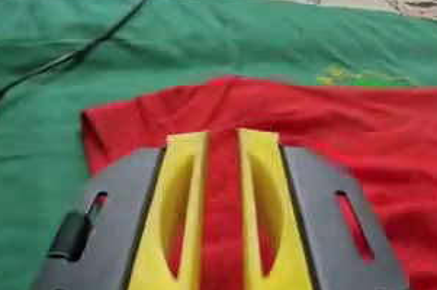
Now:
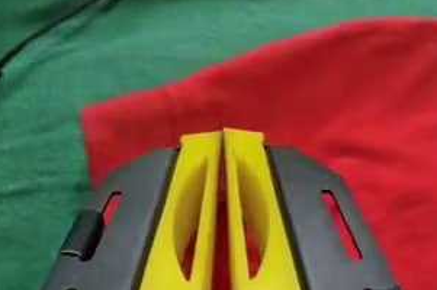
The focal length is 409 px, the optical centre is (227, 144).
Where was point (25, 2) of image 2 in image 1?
[13, 59]
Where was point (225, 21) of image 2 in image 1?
[141, 80]
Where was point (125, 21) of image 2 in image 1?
[81, 77]
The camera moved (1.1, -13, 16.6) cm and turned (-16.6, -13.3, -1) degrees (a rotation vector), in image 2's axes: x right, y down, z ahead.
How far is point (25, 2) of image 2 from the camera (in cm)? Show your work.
In image 1: (13, 59)
Lens distortion: too large to triangulate
Estimated depth ≈ 29.8 cm
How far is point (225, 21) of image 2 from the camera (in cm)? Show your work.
In image 1: (141, 80)
Lens distortion: small
Without the rotation = (141, 80) rotated by (16.6, 13.3, 1) degrees = (237, -49)
Shift in y = -49 - 21 = -70 px
Pixels from centre = -49 - 144 = -193 px
Depth = (focal length · move down - pixels from centre · move ahead) / shift = (409 · (-13) - (-193) · 16.6) / (-70) = (-5317 - (-3203.8)) / (-70) = -2113.2 / (-70) = 30.2 cm
